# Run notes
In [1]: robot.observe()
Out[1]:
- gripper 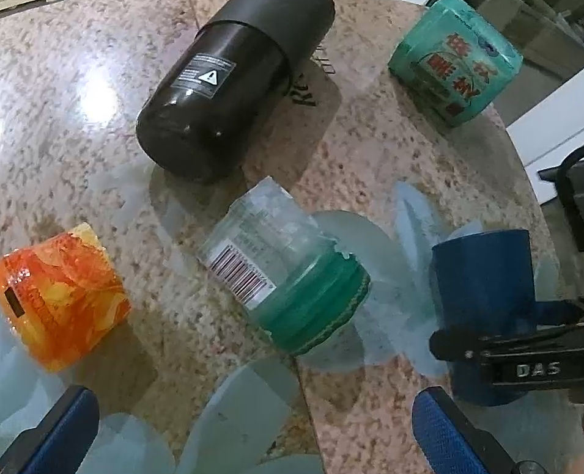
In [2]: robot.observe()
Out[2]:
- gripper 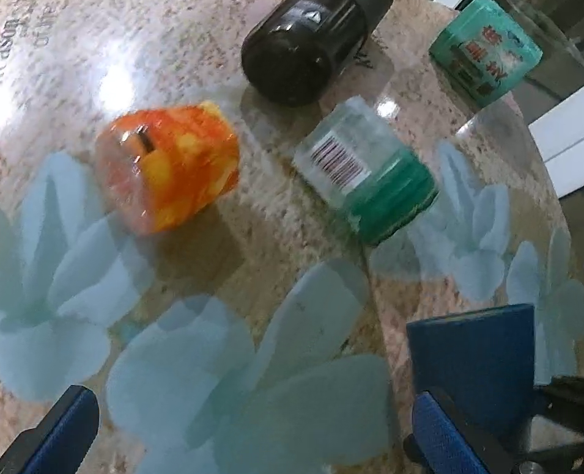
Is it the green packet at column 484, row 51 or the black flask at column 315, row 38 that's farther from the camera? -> green packet
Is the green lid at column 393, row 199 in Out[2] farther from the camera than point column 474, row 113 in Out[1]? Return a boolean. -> False
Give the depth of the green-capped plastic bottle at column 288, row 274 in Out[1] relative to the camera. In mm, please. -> 175
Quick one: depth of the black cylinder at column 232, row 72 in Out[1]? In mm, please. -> 194
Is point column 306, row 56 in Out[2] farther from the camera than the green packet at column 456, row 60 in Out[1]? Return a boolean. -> False
